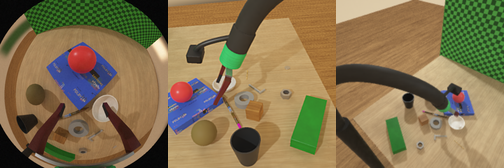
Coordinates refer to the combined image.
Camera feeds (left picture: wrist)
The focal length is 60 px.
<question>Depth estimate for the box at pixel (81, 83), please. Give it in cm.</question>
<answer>15 cm</answer>
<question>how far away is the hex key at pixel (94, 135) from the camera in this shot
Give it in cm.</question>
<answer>14 cm</answer>
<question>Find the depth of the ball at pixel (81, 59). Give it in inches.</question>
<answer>4 in</answer>
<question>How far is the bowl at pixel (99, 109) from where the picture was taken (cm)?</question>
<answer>16 cm</answer>
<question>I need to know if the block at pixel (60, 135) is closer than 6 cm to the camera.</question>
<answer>no</answer>
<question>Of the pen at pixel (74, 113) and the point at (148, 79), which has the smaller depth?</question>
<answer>the pen at pixel (74, 113)</answer>
